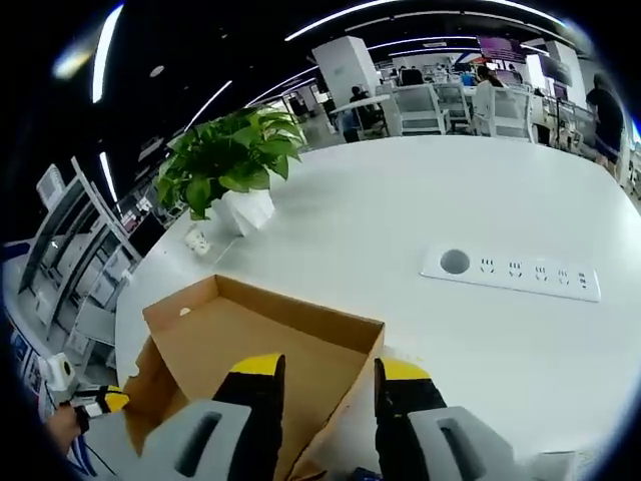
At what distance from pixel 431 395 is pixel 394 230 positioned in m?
0.287

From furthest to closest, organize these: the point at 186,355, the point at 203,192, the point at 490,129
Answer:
the point at 490,129 → the point at 203,192 → the point at 186,355

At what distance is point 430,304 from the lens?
21.9 cm

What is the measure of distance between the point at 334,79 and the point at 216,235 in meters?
5.102

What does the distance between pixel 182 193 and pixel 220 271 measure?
0.204m

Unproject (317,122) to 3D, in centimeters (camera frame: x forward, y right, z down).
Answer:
(459.6, -31.0, -344.3)

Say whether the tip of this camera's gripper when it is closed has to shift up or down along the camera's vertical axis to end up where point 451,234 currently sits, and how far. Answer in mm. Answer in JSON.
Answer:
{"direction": "up", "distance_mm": 89}

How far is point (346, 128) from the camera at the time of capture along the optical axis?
3539mm

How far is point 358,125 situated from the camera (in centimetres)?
352.5

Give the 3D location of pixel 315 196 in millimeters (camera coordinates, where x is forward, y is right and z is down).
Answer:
(514, -35, -153)

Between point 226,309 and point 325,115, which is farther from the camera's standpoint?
point 325,115

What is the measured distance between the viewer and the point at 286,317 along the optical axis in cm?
24.4

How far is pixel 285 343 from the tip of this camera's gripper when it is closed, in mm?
119

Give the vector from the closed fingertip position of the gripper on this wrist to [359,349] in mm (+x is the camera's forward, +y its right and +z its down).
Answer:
(71, 18, 37)

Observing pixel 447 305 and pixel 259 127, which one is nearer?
pixel 447 305

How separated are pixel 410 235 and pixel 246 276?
30.0cm

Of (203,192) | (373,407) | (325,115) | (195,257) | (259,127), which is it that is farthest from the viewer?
(325,115)

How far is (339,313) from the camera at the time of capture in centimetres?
20.0

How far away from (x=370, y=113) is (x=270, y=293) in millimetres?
4233

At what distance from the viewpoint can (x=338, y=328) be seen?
0.673ft

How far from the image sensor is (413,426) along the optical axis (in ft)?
0.153

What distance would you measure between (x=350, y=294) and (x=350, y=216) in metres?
0.177

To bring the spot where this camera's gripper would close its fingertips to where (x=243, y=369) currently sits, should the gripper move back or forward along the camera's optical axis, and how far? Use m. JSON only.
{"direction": "back", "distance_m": 0.045}

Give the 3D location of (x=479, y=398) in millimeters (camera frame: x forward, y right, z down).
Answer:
(126, 138, 130)

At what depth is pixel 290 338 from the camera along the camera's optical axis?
0.752 ft

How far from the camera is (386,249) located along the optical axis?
0.306m
